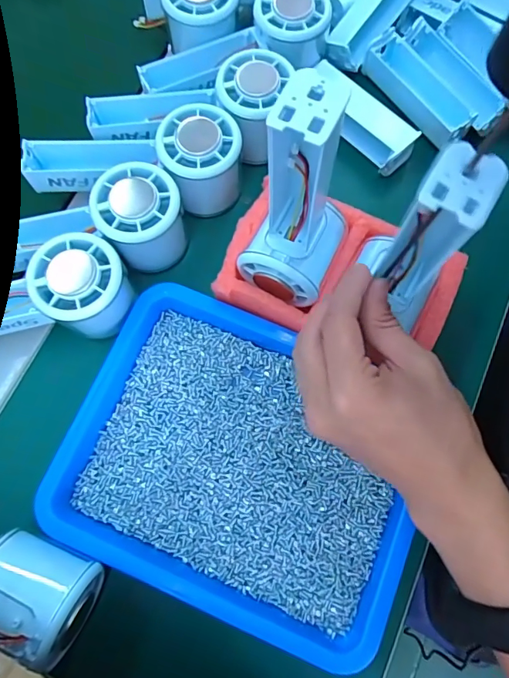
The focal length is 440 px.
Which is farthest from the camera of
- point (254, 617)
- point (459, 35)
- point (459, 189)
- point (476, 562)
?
point (459, 35)

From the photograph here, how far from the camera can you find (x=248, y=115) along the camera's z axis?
0.988ft

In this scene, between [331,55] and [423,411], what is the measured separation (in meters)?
0.315

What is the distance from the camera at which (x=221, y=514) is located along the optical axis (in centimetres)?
27.9

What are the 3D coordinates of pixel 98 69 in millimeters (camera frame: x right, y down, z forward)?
(-192, -331, 540)

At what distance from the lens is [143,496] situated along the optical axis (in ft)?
0.926

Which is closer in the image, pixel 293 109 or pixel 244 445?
pixel 293 109

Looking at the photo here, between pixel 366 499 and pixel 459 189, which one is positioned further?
pixel 366 499

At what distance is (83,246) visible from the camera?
0.277m

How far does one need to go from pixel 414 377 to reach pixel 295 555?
139 mm

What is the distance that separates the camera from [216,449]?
0.291 meters

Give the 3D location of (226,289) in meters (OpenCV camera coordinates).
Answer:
(-0.018, -0.032, 0.283)

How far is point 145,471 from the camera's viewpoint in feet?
0.941

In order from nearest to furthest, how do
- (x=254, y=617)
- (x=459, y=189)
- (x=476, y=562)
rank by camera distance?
(x=459, y=189) → (x=476, y=562) → (x=254, y=617)

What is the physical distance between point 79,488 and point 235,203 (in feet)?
0.760

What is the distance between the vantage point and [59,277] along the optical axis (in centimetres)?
26.6

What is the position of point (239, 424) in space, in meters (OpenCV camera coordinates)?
(-0.010, 0.057, 0.295)

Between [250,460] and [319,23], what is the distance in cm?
31.5

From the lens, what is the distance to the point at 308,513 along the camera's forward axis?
275 mm

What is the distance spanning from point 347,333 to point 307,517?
13.5 cm

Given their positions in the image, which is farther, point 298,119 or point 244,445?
point 244,445

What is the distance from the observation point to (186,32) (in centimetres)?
33.4

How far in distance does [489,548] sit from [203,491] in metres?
0.162
